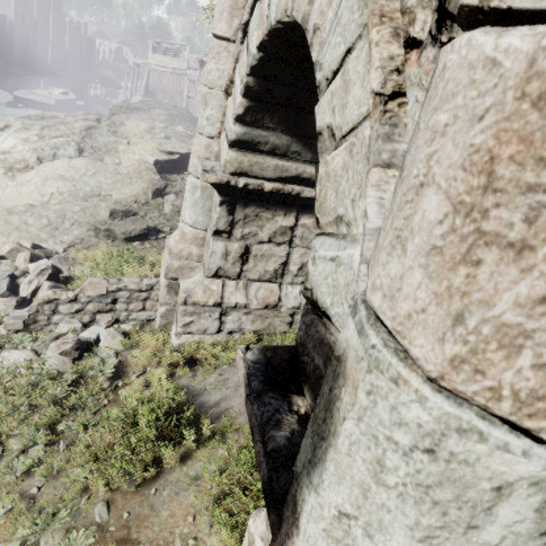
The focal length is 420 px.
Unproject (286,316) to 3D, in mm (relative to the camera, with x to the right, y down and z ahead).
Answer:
(247, 625, 6451)

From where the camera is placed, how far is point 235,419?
5089 millimetres

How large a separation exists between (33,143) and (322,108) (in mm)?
17495

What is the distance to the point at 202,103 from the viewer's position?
5.67m

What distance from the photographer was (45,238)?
1018 centimetres

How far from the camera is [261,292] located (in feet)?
20.7

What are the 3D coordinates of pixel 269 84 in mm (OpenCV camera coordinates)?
(-22, -2048, 4371)

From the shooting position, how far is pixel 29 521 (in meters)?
4.21

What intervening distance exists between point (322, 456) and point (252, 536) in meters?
1.79

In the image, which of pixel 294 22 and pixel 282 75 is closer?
pixel 294 22

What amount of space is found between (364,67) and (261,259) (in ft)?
14.9

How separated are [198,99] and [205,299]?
41828 mm

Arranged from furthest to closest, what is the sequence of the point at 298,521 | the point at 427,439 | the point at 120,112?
the point at 120,112
the point at 298,521
the point at 427,439

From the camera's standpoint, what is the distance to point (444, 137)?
0.71 m

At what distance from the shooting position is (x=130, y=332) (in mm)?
6794

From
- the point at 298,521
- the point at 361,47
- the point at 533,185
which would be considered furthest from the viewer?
the point at 361,47

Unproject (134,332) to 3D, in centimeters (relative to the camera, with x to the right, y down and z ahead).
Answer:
(-206, 86, 684)

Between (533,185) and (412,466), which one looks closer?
(533,185)

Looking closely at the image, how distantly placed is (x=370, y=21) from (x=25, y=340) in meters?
6.70

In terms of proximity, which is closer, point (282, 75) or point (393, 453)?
point (393, 453)

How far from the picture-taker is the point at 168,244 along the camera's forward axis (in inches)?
263

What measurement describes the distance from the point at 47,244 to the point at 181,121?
64.4ft

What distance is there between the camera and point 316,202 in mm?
2041
